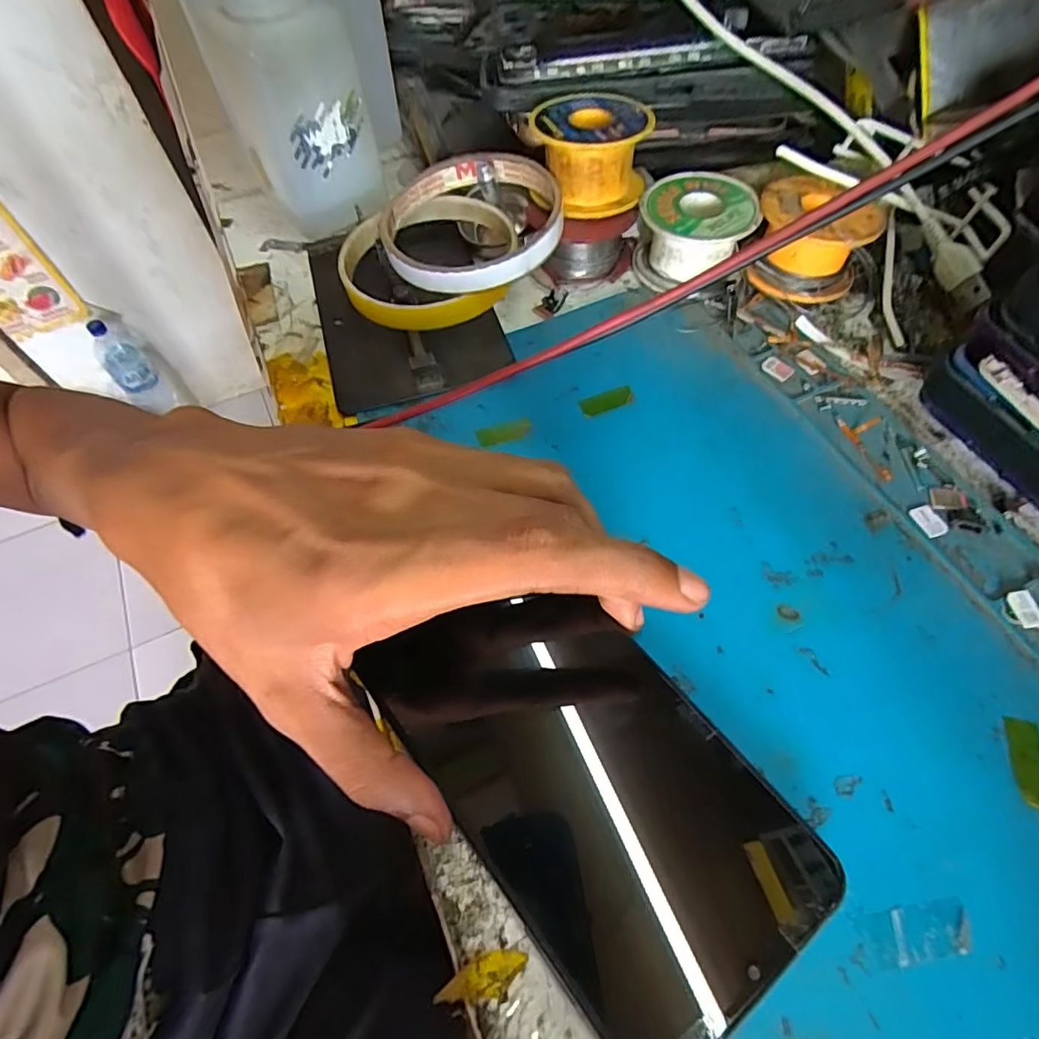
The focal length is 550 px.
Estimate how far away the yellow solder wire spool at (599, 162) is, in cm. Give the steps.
Edges: (527, 129), (654, 129)
Real span ≈ 5.7 cm
Span in the image = 654 - 527 = 127 px
Distance from the camera = focal length · real span / span in the image = 550 · 5.7 / 127 = 24.7 cm
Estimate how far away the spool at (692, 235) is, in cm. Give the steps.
Edges: (639, 222), (761, 222)
Real span ≈ 5.7 cm
Span in the image = 761 - 639 = 122 px
Distance from the camera = focal length · real span / span in the image = 550 · 5.7 / 122 = 25.7 cm
